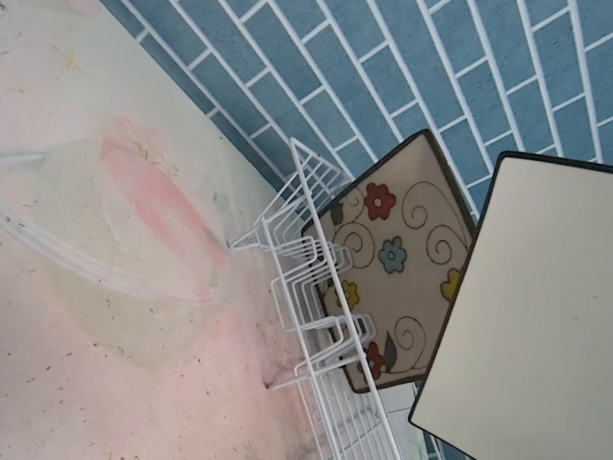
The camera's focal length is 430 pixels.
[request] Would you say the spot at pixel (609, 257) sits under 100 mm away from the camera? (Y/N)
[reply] N
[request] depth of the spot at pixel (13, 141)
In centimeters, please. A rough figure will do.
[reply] 28 cm
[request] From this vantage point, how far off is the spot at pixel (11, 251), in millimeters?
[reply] 242 mm
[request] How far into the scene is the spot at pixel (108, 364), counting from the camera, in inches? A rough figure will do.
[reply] 11 in
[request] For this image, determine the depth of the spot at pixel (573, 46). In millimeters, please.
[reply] 597 mm
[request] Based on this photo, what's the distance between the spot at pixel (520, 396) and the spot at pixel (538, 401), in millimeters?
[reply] 11 mm
